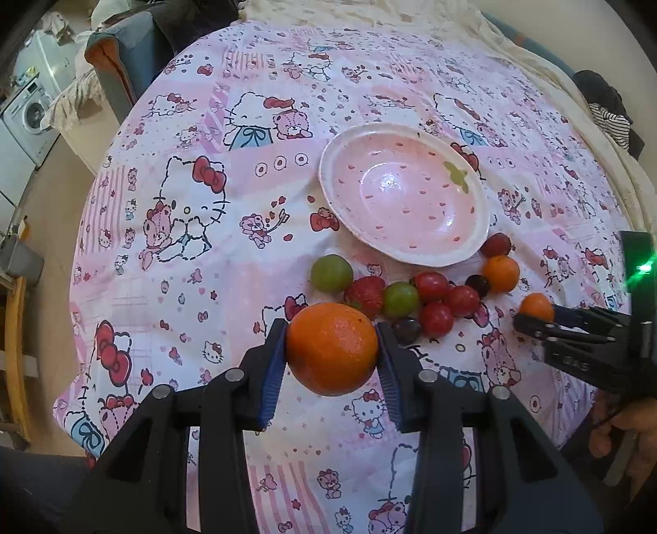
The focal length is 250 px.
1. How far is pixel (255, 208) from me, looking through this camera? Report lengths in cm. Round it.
24
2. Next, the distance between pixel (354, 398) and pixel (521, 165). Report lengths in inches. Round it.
16
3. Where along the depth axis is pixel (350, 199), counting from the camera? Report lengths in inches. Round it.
10
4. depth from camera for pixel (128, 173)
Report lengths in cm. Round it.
21
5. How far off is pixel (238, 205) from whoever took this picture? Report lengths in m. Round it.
0.24
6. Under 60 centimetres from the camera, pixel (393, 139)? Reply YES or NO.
YES
